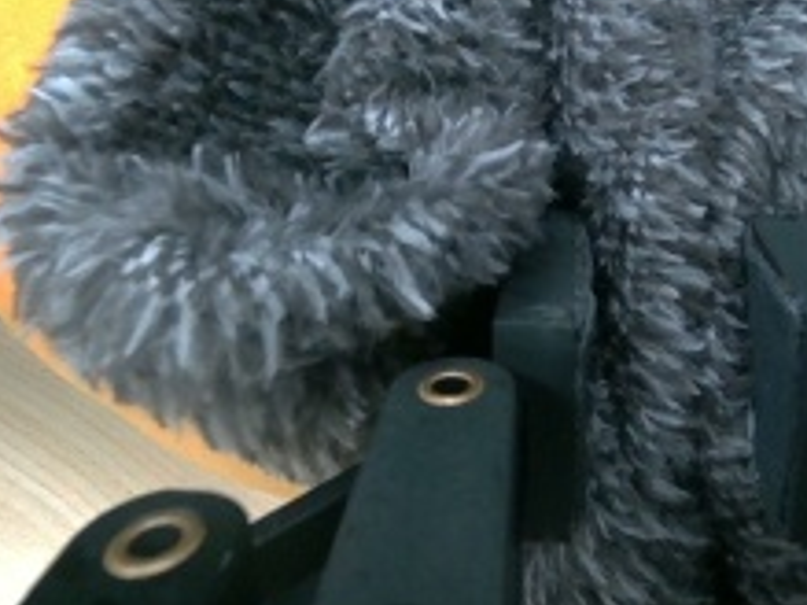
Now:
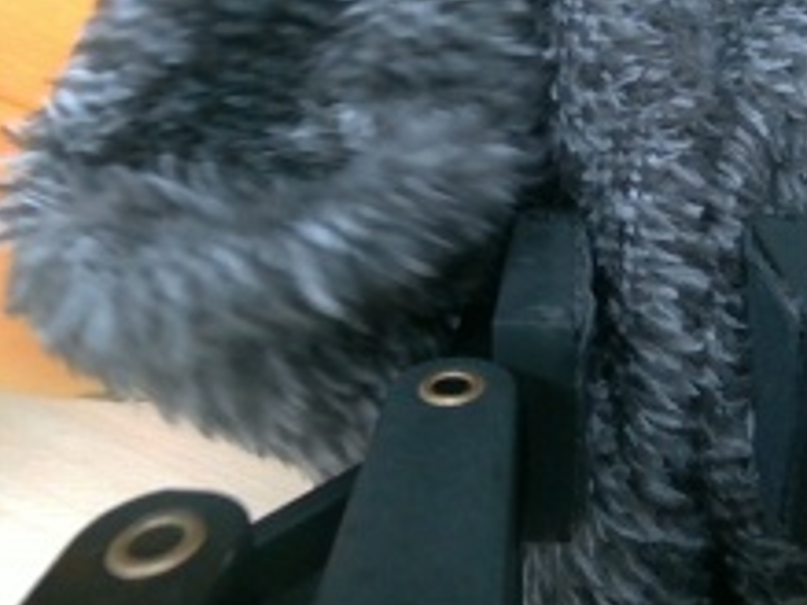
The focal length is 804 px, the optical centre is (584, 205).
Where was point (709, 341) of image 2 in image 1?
moved
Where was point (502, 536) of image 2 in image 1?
on the gripper
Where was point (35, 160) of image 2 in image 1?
moved
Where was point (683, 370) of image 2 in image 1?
moved
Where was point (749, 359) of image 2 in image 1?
on the gripper
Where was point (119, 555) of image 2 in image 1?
on the gripper
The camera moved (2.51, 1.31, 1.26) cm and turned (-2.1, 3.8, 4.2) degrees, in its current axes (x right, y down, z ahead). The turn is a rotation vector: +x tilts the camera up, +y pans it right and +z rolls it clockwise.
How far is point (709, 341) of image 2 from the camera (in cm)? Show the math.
In image 1: it moved, so can't triangulate
Depth by eye: about 8.7 cm
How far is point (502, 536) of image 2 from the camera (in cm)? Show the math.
In image 1: it moves with the camera, so can't triangulate
Depth by eye: about 5.2 cm
